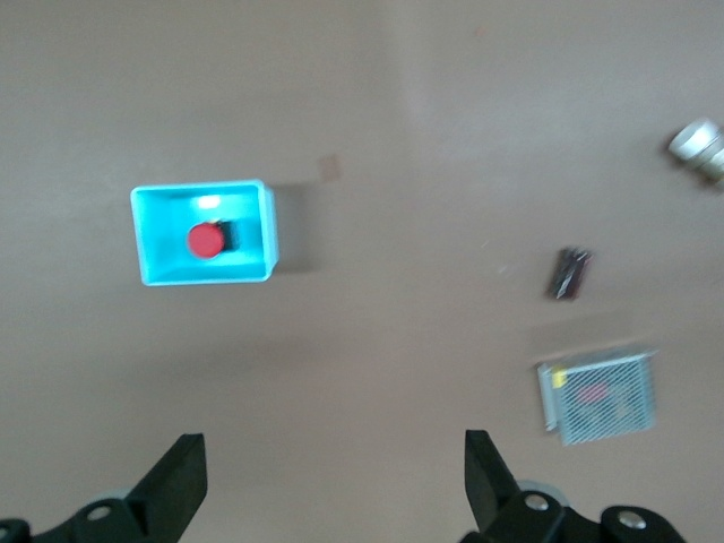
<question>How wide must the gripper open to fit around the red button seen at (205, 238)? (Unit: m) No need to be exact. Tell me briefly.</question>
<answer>The red button seen at (205, 238) is roughly 0.04 metres across.</answer>
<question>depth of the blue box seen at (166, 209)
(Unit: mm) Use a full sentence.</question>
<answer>Seen from the camera, the blue box seen at (166, 209) lies at a depth of 542 millimetres.</answer>
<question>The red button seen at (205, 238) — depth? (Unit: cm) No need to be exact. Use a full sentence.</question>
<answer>Relative to the camera, the red button seen at (205, 238) sits at a depth of 47 centimetres.</answer>
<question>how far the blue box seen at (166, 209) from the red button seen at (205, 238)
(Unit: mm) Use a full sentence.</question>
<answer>The actual distance between the blue box seen at (166, 209) and the red button seen at (205, 238) is close to 109 millimetres.</answer>
